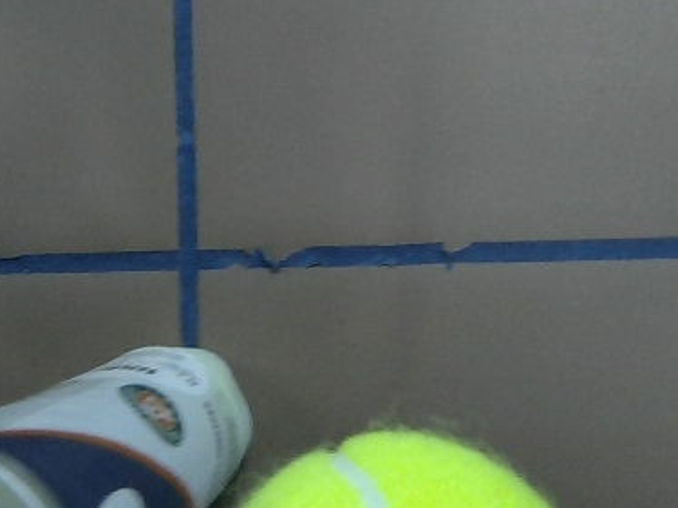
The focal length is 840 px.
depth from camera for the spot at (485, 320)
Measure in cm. 39.7
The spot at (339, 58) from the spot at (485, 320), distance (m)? 0.145
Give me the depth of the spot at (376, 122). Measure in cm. 40.5
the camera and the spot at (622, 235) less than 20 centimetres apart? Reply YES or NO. NO
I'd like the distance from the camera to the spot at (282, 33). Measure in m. 0.412
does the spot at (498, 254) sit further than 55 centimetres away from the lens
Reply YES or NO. NO
